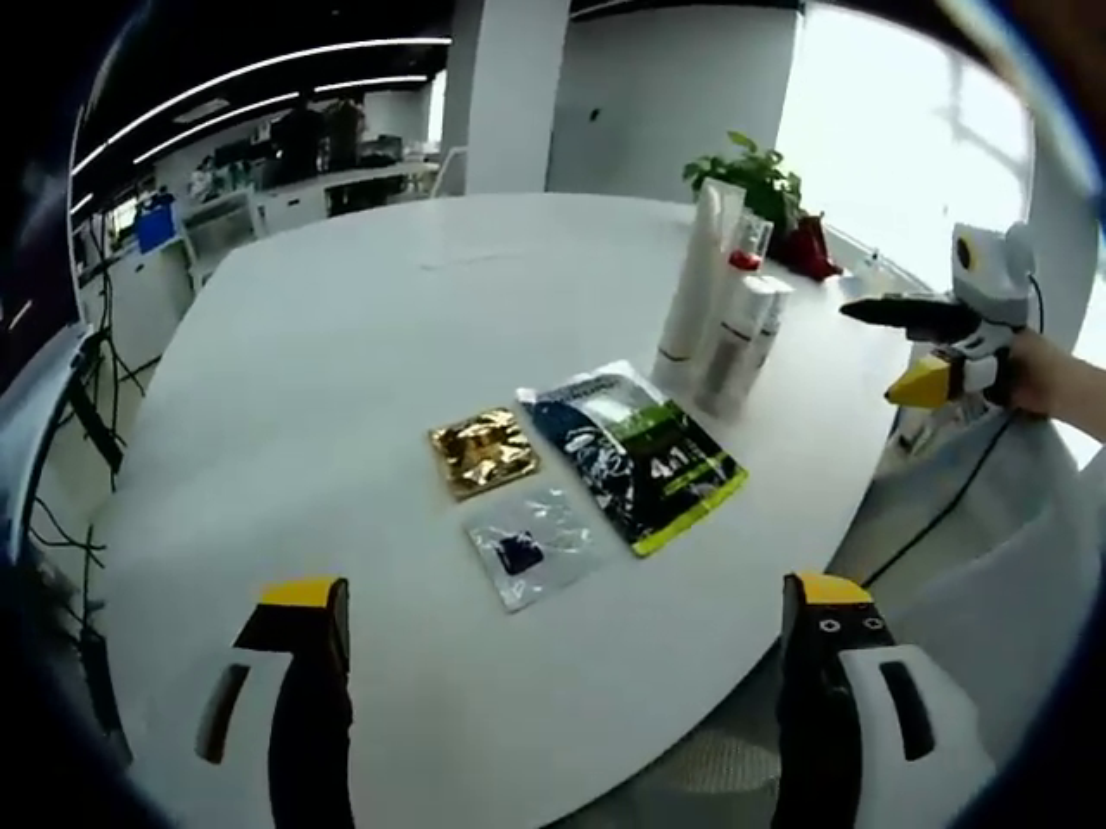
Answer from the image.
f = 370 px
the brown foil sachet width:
2.5 in
